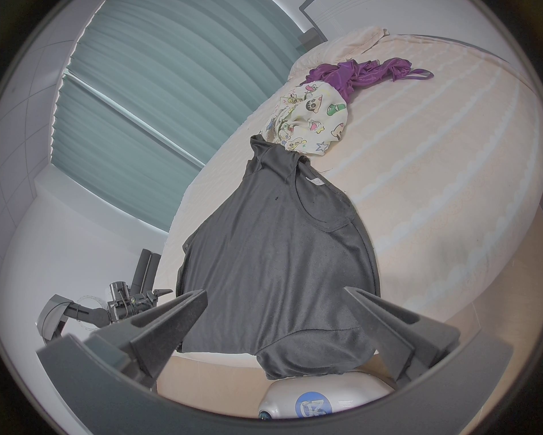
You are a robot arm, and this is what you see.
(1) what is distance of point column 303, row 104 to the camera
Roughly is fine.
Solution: About 0.30 metres.
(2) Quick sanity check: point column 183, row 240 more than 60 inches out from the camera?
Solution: Nope.
